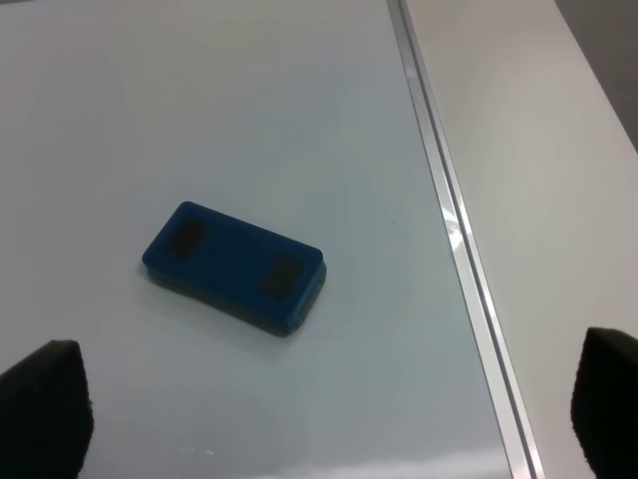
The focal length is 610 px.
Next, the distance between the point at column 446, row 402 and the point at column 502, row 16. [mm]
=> Estimated: 397 mm.
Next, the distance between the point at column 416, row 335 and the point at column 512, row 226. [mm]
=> Estimated: 118 mm.
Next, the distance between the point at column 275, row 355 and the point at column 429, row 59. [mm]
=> Estimated: 311 mm.
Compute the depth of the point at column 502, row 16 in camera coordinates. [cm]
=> I'd estimate 58.8 cm.
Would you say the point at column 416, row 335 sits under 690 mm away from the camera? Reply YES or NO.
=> YES.
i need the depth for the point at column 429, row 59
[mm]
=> 545 mm or so.
